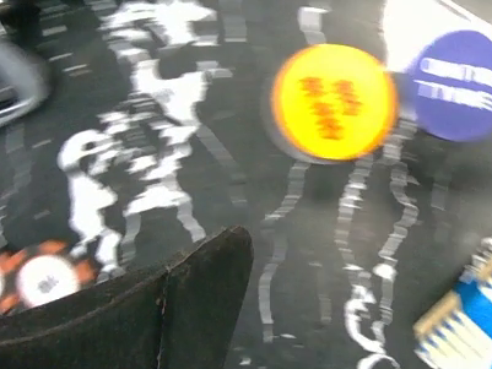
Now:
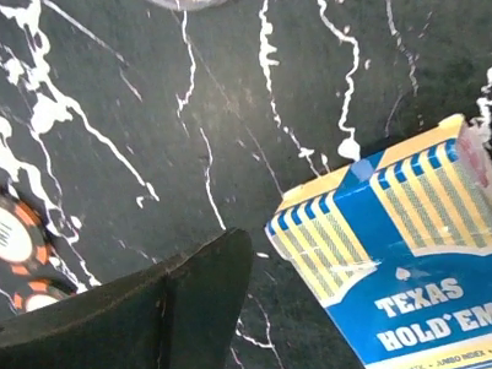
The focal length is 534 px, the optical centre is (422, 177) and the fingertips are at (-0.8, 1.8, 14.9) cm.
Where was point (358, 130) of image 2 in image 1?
[401, 262]
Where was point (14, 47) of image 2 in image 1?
[152, 148]
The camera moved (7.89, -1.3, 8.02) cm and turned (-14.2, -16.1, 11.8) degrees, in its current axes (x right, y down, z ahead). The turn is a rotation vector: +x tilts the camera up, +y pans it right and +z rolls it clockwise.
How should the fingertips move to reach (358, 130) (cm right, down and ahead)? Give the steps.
Match in image 1: (401, 262)
Lens distortion: small
Corrected for the turn = (401, 262) rotated by (14.2, 16.1, -11.8) degrees = (557, 116)
Disparity in x = 557 − 358 = 199 px
Pixels from centre = 557 − 422 = 135 px
Depth = (focal length × move right − pixels from centre × move ahead) / disparity = (534 × 7.89 − 135 × 8.02) / 199 = (4213.26 − 1082.7) / 199 = 3130.56 / 199 = 15.7 cm
Right of the camera = (x − centre x) × depth / focal length = (358 − 422) × 15.7 / 534 = -1.9 cm
Down from the camera = (y − centre y) × depth / focal length = (130 − 177) × 15.7 / 534 = -1.4 cm
From the fingertips = (right, down, depth) − fingertips = (-1.9, -1.4, 15.7) − (-0.8, 1.8, 14.9) = (-1.1, -3.2, 0.8) cm
Is that point where the fingertips would close? no
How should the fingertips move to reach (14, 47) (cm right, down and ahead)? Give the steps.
Match in image 1: (152, 148)
Lens distortion: small
Corrected for the turn = (152, 148) rotated by (14.2, 16.1, -11.8) degrees = (302, 59)
Disparity in x = 302 − 14 = 288 px
Pixels from centre = 302 − 422 = -120 px
Depth = (focal length × move right − pixels from centre × move ahead) / disparity = (534 × 7.89 − (-120) × 8.02) / 288 = (4213.26 − (-962.4)) / 288 = 5175.66 / 288 = 18.0 cm
Right of the camera ≈ -14.0 cm
Down from the camera ≈ -4.4 cm
From the fingertips = (right, down, depth) − fingertips = (-14.0, -4.4, 18.0) − (-0.8, 1.8, 14.9) = (-13.2, -6.2, 3.1) cm
Is that point where the fingertips would close? no
